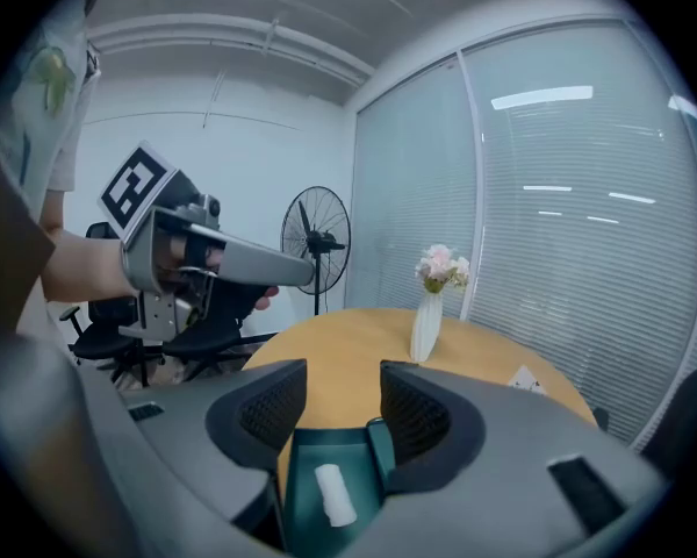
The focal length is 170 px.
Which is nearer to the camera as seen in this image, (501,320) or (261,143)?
(501,320)

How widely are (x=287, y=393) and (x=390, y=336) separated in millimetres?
584

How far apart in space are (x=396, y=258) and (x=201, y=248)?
1142mm

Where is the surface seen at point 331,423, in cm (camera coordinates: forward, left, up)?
(27.4, 2.9, -27.2)

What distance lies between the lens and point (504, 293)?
62.9 cm

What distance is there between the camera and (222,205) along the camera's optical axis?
3.931 ft

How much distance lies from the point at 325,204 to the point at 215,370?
63.12 inches

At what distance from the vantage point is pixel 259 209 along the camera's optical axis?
4.461 ft

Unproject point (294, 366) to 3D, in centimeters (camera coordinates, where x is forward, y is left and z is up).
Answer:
(8.9, 3.0, -4.9)

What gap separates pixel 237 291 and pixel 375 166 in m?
1.449

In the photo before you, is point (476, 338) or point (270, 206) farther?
point (270, 206)

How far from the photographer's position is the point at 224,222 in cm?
124.3

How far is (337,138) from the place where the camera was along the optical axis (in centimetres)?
152.7

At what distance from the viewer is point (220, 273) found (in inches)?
4.10

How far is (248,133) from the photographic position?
1.134 m

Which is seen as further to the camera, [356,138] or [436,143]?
[356,138]

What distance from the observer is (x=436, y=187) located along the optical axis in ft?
2.819
